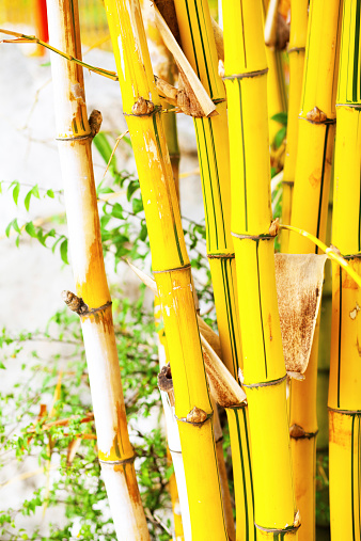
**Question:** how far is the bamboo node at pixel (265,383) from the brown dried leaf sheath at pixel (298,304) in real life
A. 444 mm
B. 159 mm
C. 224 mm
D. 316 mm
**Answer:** B. 159 mm

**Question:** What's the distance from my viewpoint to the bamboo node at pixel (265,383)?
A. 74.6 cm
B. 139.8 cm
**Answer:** B. 139.8 cm

